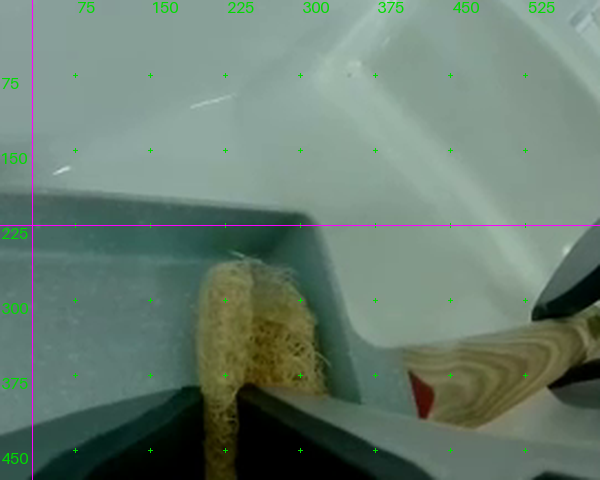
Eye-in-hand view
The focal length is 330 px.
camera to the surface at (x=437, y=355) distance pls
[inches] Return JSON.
{"estimate_in": 5.0}
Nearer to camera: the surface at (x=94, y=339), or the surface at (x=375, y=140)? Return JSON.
{"estimate": "surface at (x=94, y=339)"}
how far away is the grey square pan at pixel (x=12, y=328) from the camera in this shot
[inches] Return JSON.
{"estimate_in": 3.5}
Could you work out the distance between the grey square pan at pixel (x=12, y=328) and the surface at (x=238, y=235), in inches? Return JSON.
{"estimate_in": 3.7}
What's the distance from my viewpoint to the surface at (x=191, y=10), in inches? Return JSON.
{"estimate_in": 5.0}
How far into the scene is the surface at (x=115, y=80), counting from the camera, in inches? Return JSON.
{"estimate_in": 4.9}
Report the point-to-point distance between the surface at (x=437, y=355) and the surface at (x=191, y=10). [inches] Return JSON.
{"estimate_in": 7.0}
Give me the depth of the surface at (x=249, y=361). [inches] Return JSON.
{"estimate_in": 4.4}
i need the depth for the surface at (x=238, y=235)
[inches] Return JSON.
{"estimate_in": 5.3}
